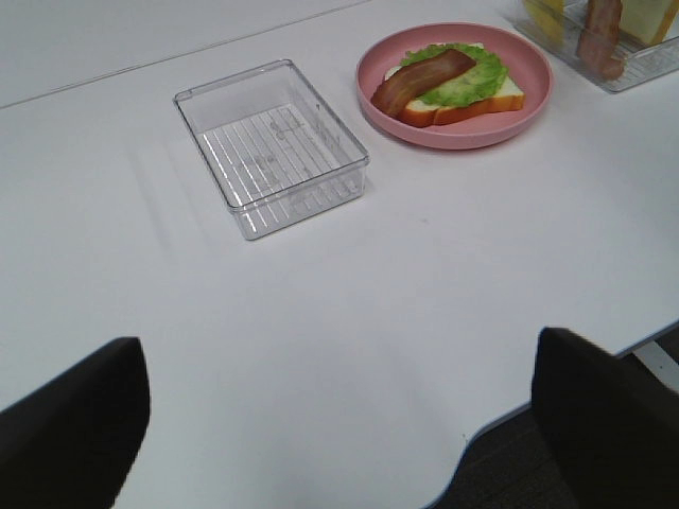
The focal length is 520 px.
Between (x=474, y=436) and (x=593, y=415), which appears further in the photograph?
(x=474, y=436)

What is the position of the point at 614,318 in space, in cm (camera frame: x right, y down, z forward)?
(21.0, 6.6, 40.1)

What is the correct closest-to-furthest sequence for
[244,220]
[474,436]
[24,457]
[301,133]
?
[24,457]
[474,436]
[244,220]
[301,133]

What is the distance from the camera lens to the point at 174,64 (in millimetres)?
666

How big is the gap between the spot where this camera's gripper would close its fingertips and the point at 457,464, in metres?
0.26

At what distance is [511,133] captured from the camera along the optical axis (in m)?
0.52

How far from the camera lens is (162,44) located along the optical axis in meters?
0.70

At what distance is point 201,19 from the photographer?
2.417 feet

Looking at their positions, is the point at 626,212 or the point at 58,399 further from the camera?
the point at 626,212

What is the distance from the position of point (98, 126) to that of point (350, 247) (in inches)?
13.23

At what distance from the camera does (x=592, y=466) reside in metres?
0.10

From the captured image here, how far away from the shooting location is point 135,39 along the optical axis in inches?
27.94

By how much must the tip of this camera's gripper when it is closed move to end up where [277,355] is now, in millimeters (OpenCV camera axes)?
(-45, 62, 274)

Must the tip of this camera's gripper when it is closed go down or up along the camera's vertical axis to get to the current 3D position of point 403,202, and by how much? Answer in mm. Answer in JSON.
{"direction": "up", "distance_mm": 59}

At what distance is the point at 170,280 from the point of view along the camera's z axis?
1.467ft

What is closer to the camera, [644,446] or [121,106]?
[644,446]

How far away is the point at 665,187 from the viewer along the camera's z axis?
0.49 meters

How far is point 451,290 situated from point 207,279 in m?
0.20

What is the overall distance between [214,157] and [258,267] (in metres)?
0.16

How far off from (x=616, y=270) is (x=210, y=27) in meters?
0.59

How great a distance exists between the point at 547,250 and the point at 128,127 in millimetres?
454

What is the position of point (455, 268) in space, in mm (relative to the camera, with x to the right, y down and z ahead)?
(99, 31, 438)

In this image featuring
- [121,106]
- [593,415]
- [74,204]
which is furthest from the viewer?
[121,106]

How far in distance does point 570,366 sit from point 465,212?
1.260 ft

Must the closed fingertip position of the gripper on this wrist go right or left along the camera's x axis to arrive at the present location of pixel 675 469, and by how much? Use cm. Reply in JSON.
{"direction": "right", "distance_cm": 4.8}

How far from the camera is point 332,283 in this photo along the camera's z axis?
1.430 feet

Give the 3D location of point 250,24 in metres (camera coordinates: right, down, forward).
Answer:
(-0.118, -0.282, 0.721)
